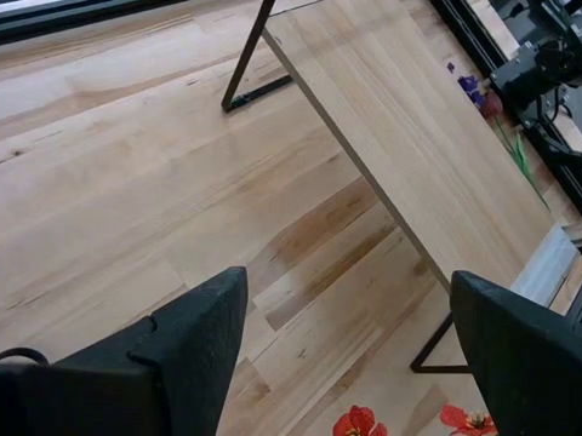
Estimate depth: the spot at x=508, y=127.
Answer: Approx. 706 mm.
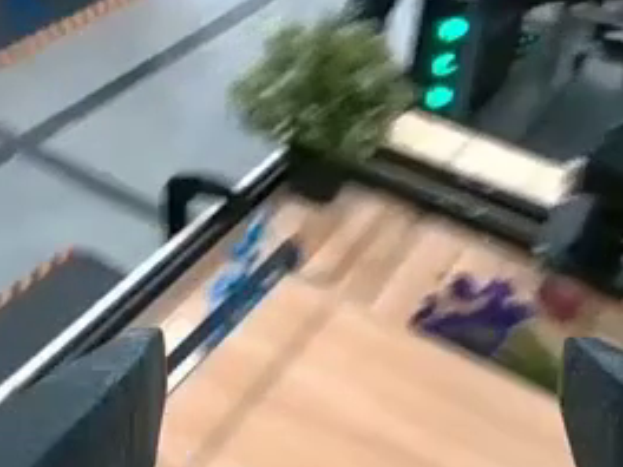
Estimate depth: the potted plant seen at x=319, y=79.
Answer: Approx. 775 mm.
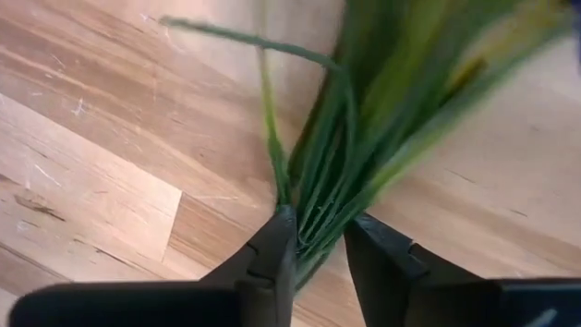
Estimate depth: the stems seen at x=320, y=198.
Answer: Approx. 106 mm.
